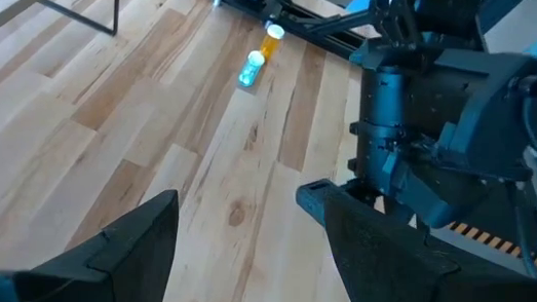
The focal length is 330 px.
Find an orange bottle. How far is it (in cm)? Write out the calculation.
Location: (274, 35)
Edge pixels: (264, 54), (278, 26)
Size in pixels = √((278 - 264)² + (54 - 26)²) = 31 px
Physical size ≈ 5.0 cm
Distance = focal length × physical size / size in pixels = 330 × 5.0 / 31 = 53.2 cm
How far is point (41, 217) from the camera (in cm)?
33.9
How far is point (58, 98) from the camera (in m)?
0.418
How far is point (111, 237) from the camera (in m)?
0.071
